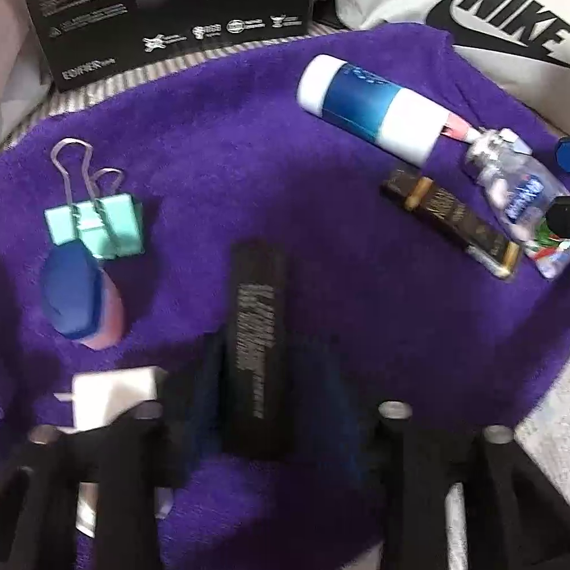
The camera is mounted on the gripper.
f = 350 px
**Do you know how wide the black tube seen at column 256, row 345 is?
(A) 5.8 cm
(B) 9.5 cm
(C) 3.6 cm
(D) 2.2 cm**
D

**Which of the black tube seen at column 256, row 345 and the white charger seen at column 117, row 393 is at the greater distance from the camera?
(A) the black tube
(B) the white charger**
A

